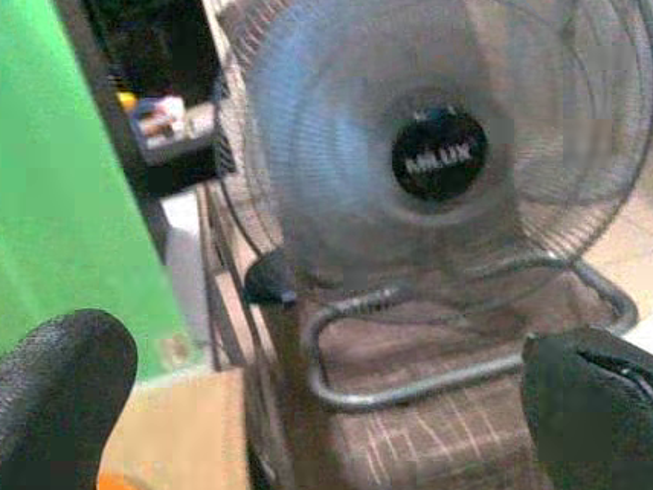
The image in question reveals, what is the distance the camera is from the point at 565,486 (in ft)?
0.30

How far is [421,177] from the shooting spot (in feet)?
2.08

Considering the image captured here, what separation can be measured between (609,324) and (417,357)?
21.9 cm

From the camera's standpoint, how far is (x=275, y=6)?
610mm

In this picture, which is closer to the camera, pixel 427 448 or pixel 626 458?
pixel 626 458

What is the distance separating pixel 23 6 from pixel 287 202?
38.2 centimetres

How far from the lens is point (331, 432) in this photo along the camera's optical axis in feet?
2.36

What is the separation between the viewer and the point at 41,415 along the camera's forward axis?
6.6 cm

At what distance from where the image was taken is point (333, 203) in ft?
2.17

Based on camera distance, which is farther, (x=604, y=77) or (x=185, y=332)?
(x=604, y=77)

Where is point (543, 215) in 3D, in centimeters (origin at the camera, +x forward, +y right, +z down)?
(70.2, 23.7, -3.0)

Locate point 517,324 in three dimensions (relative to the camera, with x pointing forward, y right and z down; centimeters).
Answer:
(77.5, 23.4, 9.9)

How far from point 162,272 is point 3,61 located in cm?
14.5

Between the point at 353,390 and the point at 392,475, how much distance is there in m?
0.13

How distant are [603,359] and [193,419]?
0.995 feet

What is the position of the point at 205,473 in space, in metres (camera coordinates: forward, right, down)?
(0.308, -0.062, 0.118)

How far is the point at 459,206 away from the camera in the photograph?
650mm

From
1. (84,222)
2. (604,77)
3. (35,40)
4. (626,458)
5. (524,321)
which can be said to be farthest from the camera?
(524,321)

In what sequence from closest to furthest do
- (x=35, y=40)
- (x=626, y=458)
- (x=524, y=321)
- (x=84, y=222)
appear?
1. (x=626, y=458)
2. (x=35, y=40)
3. (x=84, y=222)
4. (x=524, y=321)

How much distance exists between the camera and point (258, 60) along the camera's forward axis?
24.26 inches

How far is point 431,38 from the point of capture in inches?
23.77

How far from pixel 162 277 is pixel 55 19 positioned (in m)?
0.15

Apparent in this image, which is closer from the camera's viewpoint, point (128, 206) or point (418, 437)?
point (128, 206)
